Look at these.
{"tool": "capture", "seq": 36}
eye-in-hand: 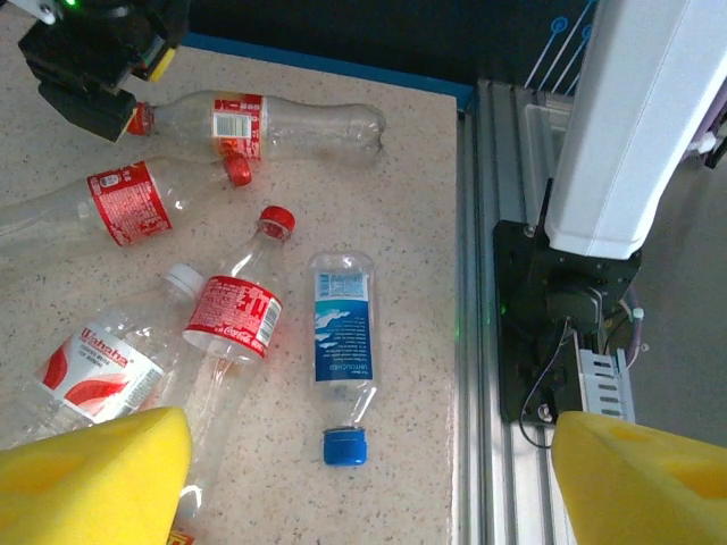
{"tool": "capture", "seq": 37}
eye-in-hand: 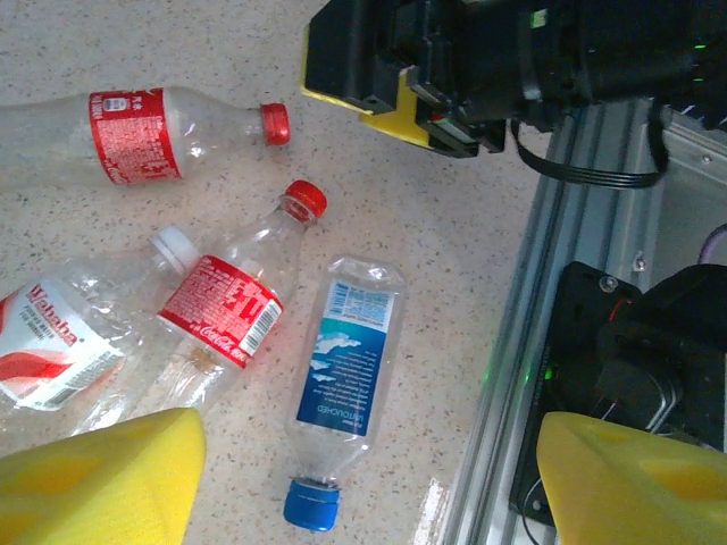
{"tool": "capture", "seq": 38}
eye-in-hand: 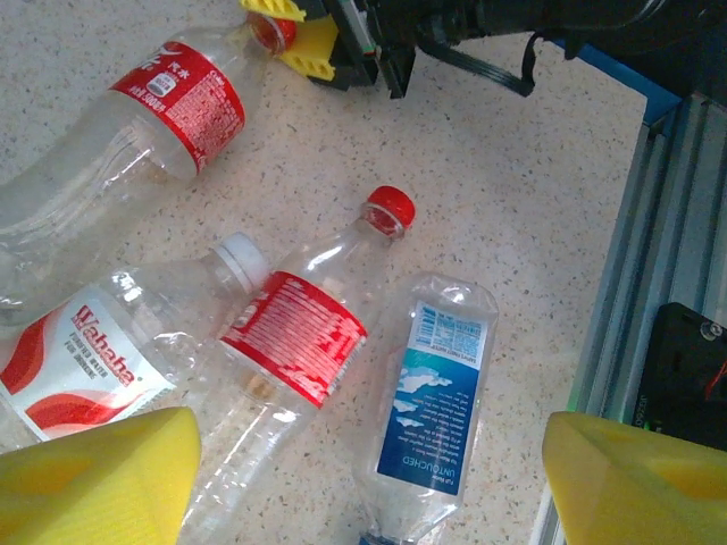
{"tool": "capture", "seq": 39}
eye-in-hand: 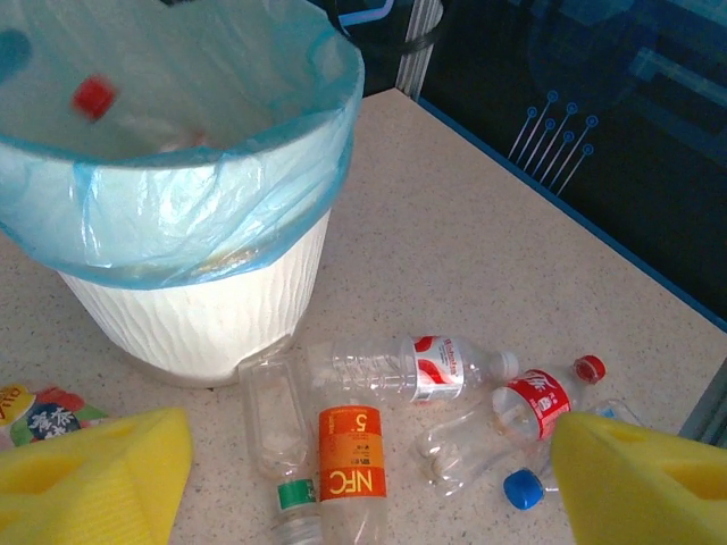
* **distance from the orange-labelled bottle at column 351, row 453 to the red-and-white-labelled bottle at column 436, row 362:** 0.123 m.
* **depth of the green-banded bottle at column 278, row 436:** 0.381 m.
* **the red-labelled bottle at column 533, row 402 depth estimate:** 0.430 m.
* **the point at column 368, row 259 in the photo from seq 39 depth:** 0.592 m.
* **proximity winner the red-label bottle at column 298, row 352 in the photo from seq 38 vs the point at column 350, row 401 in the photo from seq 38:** The red-label bottle at column 298, row 352 in the photo from seq 38.
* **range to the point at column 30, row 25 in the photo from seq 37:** 0.359 m.
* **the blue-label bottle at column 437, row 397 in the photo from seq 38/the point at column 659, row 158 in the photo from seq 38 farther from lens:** The point at column 659, row 158 in the photo from seq 38.
